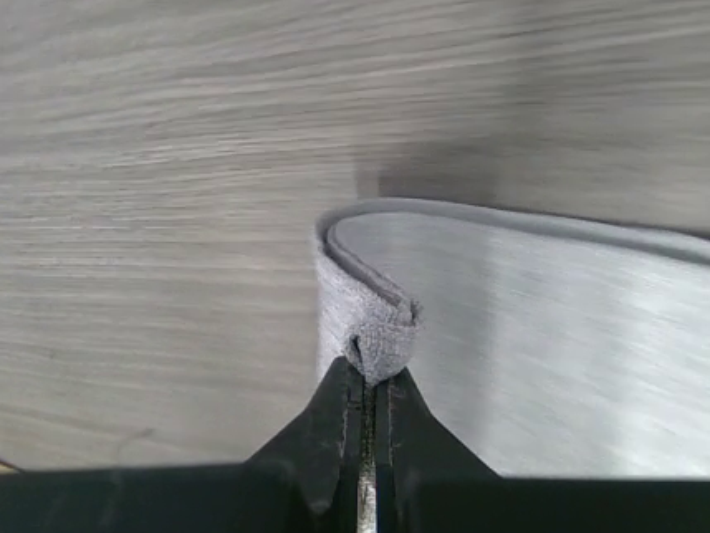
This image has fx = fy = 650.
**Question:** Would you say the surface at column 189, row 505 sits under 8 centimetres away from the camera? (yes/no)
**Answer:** yes

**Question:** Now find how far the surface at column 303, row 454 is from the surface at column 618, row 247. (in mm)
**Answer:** 138

